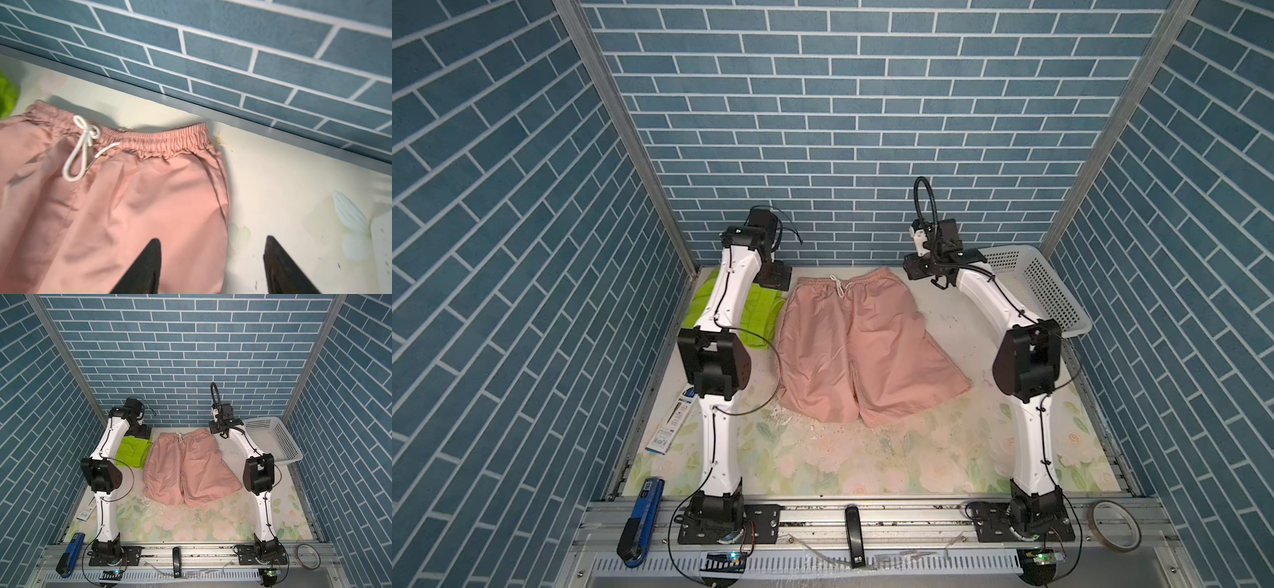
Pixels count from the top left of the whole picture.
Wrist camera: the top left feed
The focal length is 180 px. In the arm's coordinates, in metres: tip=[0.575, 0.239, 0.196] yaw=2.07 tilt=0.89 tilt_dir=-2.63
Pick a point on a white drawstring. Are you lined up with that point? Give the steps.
White drawstring: pixel (82, 147)
Going straight down, the gripper lands at: (209, 235)
Offset right in the picture: about -0.203 m
Offset up in the picture: about 0.120 m
Picture right, in the arm's axes = (cos(yaw), sin(yaw)) = (cos(2.07), sin(2.07)) = (-0.479, 0.878)
Picture up, in the arm's axes = (-sin(yaw), cos(yaw)) = (-0.878, -0.479)
Move = offset right * picture right + offset up * picture up = -0.203 * (-0.479, 0.878) + 0.120 * (-0.878, -0.479) = (-0.008, -0.236) m
Goal = tip + move = (0.575, 0.239) + (-0.008, -0.236) = (0.567, 0.003) m
Length of the move = sqrt((-0.008)^2 + (-0.236)^2) = 0.236 m
Lined up (within 0.02 m)? 0.236 >= 0.02, so no
